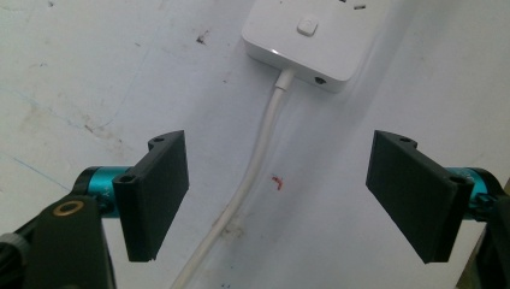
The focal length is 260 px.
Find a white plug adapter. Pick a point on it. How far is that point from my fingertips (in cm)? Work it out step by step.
Where the fingertips would meet: at (277, 161), depth ≈ 11.4 cm
White plug adapter: at (308, 35), depth ≈ 18.1 cm
Forward = object depth − fingertip depth = 18.1 − 11.4 = 6.7 cm
Right of the fingertips ≈ 2.8 cm
Down from the fingertips ≈ -8.3 cm
Straight-line distance = √(forward² + right² + down²) = √(6.7² + 2.8² + (-8.3)²) = 11.0 cm
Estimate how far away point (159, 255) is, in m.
0.214
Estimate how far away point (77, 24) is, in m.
0.241
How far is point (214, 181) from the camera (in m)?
0.213
